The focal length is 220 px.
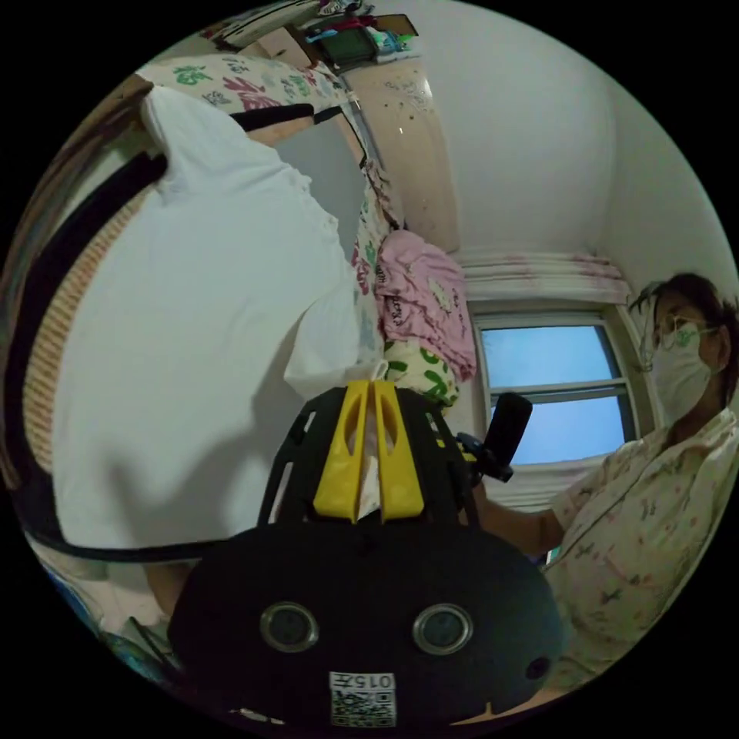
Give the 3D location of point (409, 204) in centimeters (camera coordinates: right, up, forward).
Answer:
(44.2, 199.3, 199.6)

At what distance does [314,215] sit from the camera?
1.829 feet

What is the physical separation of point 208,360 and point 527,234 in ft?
10.730

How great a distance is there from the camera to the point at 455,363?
1.477 m

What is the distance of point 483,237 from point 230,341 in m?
3.065

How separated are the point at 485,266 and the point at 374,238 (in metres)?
1.630

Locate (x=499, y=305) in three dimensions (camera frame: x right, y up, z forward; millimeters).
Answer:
(1482, 826, 2175)

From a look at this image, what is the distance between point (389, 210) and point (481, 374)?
1.683 meters

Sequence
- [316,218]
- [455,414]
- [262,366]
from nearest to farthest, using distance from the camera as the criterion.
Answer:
1. [262,366]
2. [316,218]
3. [455,414]

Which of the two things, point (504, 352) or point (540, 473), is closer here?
point (540, 473)

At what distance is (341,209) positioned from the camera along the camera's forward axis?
0.772m

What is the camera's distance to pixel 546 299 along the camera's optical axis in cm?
187.6

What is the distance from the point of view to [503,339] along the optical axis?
2.214m

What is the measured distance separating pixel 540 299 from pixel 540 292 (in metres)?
0.191

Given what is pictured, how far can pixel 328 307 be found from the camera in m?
0.629

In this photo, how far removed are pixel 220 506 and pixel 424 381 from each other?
1.094 m

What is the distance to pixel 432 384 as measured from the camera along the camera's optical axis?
1.219 meters

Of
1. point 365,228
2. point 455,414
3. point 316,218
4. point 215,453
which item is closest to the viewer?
point 215,453

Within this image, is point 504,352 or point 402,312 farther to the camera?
point 504,352

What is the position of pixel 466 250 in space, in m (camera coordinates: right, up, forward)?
(1.262, 1.676, 2.410)

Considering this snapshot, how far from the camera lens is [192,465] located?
0.237 meters

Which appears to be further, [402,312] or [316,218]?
[402,312]

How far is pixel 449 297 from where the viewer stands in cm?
149.6
